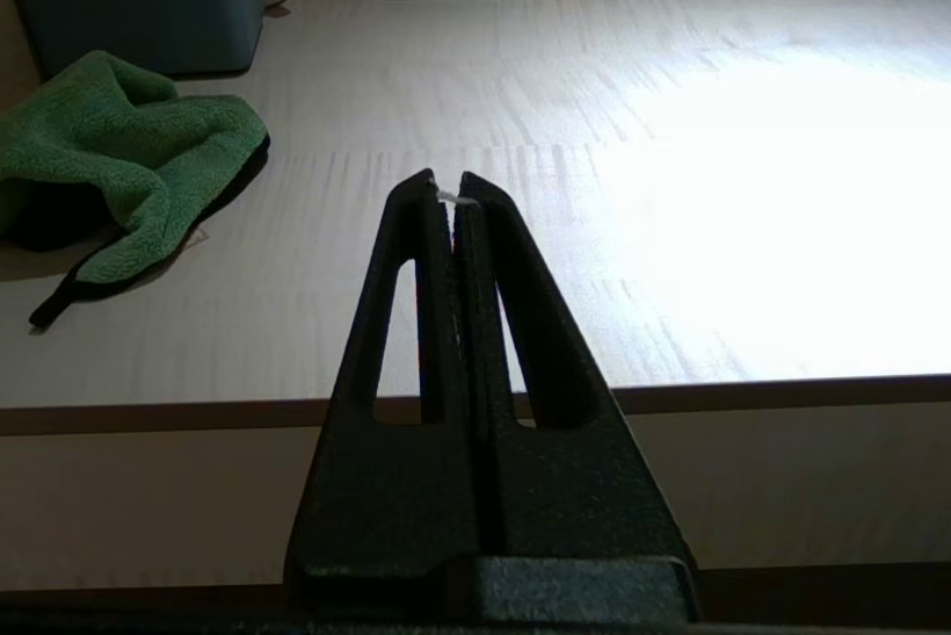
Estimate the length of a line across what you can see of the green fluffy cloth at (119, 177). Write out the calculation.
Physical span ≈ 11.5 cm
Opposite edges: (38, 89), (180, 244)
Span in the image = √((180 − 38)² + (244 − 89)²) = 210 px
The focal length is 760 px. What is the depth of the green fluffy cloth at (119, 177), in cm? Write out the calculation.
Distance = focal length × physical span ÷ span in the image = 760 × 11.5 ÷ 210 = 41.6 cm
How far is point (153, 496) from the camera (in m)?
0.373
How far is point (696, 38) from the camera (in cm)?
60.2
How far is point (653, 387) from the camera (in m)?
0.331
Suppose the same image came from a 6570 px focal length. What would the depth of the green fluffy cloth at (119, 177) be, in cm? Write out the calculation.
Distance = focal length × physical span ÷ span in the image = 6570 × 11.5 ÷ 210 = 359.8 cm
